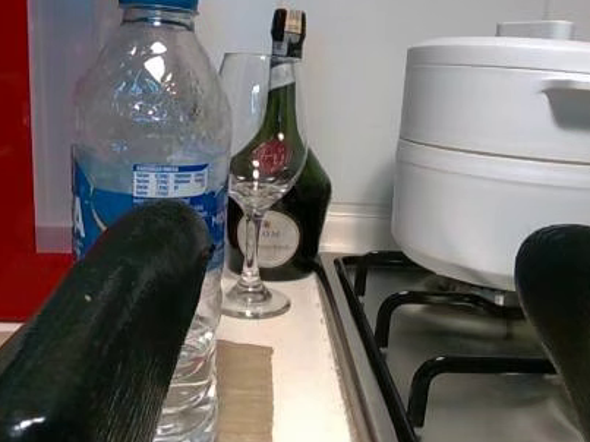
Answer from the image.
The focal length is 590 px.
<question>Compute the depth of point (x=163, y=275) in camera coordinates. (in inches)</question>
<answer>Depth: 3.1 in.</answer>
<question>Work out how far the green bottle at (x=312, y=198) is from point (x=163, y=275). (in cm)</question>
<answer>Roughly 45.3 cm.</answer>
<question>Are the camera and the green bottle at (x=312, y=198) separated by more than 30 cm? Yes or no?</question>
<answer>yes</answer>
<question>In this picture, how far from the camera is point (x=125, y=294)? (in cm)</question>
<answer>6.9 cm or so.</answer>
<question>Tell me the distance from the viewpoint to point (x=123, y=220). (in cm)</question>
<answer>Estimated at 8.7 cm.</answer>
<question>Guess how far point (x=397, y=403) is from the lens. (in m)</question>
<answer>Its depth is about 0.309 m.</answer>
